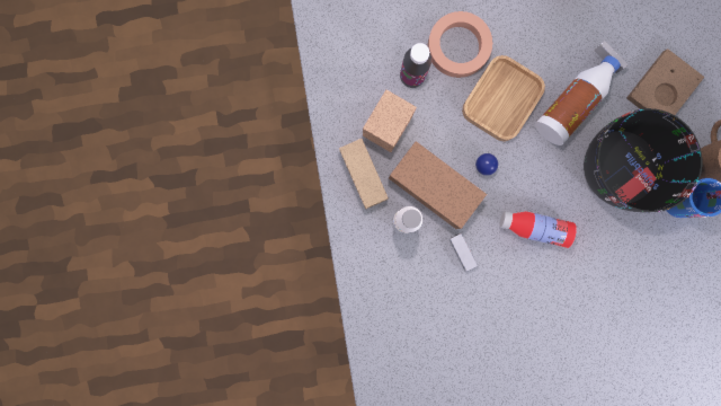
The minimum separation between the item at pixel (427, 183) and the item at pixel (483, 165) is 0.03 m.
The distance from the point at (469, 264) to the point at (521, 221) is 0.12 m.
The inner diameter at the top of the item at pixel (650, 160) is 0.17 m.
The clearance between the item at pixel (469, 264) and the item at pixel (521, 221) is 0.07 m.
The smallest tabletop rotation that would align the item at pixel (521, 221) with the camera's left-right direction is 13°.
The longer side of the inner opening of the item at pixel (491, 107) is 0.12 m.
